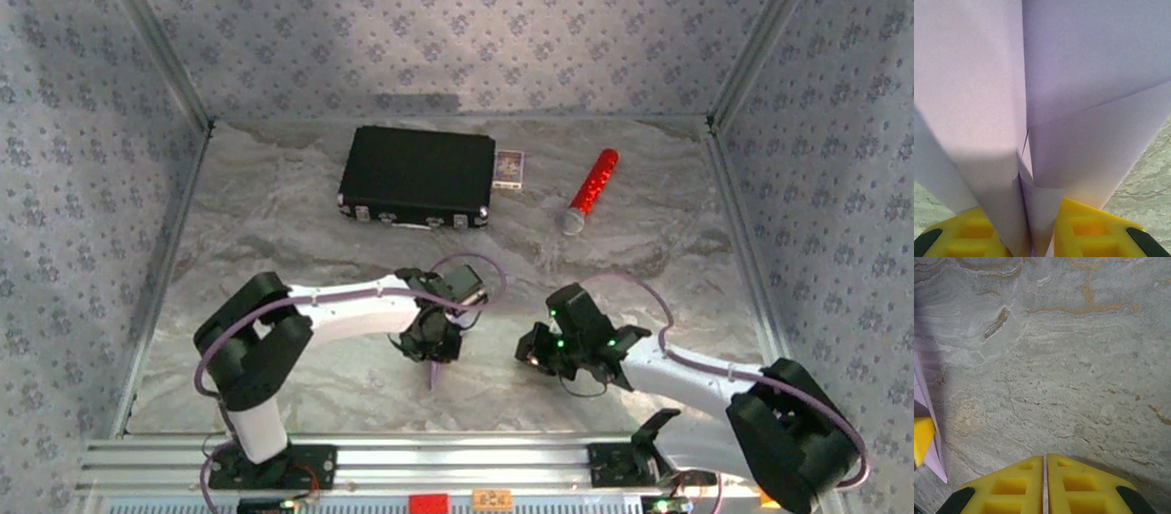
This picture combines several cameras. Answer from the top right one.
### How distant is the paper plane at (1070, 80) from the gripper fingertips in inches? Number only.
2.2

